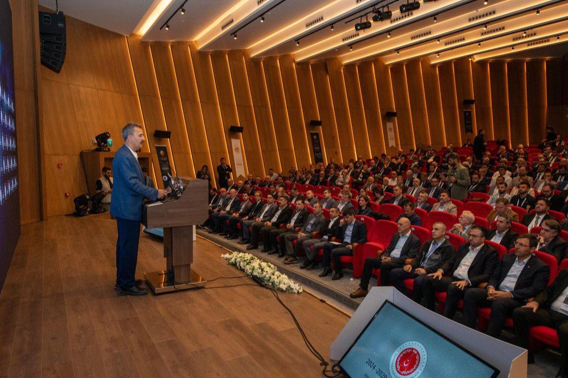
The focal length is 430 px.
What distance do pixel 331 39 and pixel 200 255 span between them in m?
9.78

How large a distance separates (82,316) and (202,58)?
1085 centimetres

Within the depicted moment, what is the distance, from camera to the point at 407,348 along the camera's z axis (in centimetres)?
204

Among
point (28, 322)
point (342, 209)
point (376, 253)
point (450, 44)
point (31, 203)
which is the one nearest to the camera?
point (28, 322)

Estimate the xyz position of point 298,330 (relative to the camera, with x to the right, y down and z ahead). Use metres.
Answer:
(0.11, 1.04, 3.19)

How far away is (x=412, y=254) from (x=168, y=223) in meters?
2.47

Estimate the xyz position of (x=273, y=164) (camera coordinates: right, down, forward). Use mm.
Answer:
(-339, -805, 14556)

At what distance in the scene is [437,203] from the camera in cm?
631

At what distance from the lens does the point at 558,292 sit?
3.18 metres

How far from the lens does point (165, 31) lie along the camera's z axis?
11.2 meters

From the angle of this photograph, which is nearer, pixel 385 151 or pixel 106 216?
pixel 106 216

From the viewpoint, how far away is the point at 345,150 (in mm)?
16257

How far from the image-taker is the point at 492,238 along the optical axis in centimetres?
449

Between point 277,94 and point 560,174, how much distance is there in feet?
31.1

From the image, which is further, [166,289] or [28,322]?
[166,289]

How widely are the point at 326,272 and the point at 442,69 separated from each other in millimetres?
15396

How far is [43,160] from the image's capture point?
8661 mm

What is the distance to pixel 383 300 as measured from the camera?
2.40 metres

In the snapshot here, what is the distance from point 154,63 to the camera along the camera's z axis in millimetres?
11928

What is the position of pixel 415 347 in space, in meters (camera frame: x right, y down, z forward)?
(0.61, 0.73, 2.01)

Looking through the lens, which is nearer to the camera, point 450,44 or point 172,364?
point 172,364

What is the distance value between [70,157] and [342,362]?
8868 millimetres

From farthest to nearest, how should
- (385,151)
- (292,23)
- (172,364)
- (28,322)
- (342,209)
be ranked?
(385,151) → (292,23) → (342,209) → (28,322) → (172,364)
